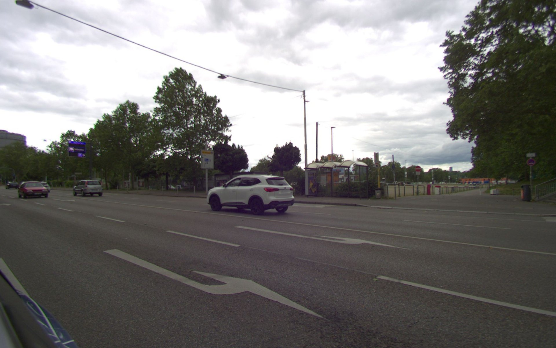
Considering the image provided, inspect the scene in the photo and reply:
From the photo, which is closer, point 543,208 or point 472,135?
point 543,208

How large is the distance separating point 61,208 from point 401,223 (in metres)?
16.9

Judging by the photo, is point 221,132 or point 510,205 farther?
point 221,132

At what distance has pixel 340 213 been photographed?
12.8m

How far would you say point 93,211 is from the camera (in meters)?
13.7

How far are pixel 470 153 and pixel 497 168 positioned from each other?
37.4 metres

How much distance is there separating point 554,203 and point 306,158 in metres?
15.8

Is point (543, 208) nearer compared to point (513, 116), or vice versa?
point (543, 208)

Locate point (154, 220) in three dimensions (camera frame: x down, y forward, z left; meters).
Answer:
(1.63, 10.33, 4.26)

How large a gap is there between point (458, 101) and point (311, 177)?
44.3ft

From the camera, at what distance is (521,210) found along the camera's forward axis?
13406 millimetres

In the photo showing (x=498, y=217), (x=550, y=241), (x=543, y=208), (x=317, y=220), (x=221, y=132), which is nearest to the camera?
(x=550, y=241)

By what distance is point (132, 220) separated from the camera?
1030cm

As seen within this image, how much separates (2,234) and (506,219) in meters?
16.4

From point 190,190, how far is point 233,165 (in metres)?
9.84

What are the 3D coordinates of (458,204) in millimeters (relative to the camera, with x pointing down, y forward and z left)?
(1718, 16157, -10361)

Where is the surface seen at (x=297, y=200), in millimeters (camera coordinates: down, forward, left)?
(1003, 10899, -885)

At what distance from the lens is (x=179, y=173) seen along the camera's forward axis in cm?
3942

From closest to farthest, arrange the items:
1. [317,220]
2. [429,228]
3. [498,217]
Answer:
1. [429,228]
2. [317,220]
3. [498,217]

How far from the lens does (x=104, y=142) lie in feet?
139

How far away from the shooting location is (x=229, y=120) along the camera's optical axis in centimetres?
3408

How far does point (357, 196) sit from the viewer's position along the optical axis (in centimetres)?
2229

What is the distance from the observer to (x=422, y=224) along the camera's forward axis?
9.26 metres
